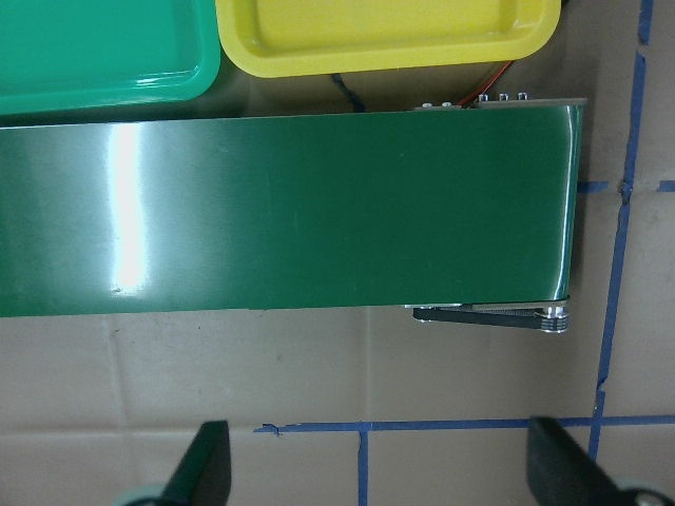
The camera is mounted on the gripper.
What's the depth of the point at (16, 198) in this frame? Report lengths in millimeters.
It's roughly 366 mm from the lens.
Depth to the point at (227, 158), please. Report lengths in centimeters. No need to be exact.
The depth is 36 cm.
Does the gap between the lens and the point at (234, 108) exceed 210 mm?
Yes
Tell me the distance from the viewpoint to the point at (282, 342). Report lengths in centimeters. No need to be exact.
I'd estimate 47 cm.
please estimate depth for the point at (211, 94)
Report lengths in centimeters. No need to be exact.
41 cm from the camera.
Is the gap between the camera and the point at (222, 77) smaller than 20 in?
Yes
